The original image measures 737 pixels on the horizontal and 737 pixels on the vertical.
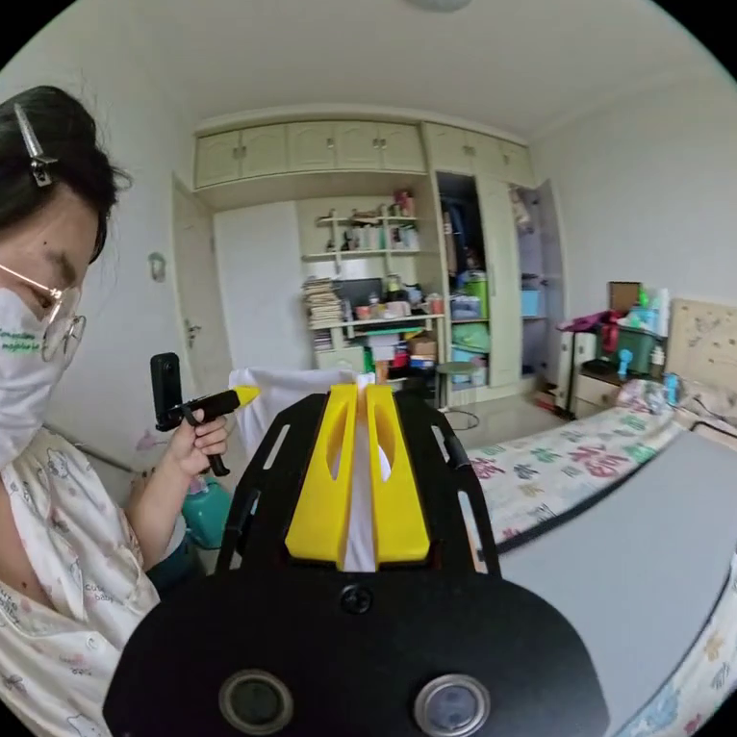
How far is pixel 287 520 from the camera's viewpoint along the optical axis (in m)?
0.061

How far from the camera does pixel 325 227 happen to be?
2.725 meters

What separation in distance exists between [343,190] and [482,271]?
1.722m

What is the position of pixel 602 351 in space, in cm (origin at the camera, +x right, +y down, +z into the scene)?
(203.4, -19.0, 184.5)

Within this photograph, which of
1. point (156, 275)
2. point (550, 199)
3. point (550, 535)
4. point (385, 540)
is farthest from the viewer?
point (550, 199)

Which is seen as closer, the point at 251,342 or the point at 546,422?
the point at 546,422

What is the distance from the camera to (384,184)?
8.383 feet

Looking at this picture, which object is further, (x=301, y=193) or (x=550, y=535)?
(x=301, y=193)

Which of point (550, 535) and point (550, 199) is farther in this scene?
point (550, 199)

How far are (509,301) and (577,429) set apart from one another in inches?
78.72

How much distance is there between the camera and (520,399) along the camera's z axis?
9.116 feet

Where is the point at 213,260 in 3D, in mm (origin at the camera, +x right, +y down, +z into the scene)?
(-1556, -1121, 2378)

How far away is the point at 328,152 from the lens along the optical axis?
2114mm

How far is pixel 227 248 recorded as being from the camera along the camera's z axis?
2516 mm

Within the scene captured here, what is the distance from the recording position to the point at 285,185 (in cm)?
224.1

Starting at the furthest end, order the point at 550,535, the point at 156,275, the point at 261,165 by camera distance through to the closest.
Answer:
1. the point at 261,165
2. the point at 156,275
3. the point at 550,535

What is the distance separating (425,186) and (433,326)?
1498 mm

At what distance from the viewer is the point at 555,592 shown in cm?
34.9

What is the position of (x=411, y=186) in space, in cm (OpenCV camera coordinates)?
(47.7, -202.1, 263.1)

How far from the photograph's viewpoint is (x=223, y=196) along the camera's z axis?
2120mm

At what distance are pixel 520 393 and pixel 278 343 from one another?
284.7cm

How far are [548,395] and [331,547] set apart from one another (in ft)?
10.466

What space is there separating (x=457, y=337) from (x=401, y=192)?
175.1 cm
